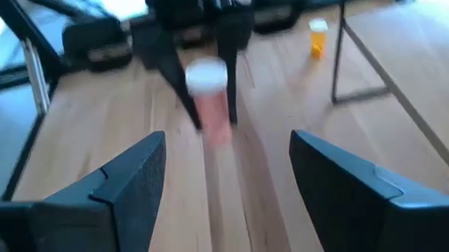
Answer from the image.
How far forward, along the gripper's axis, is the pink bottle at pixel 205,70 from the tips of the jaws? 0.080 meters
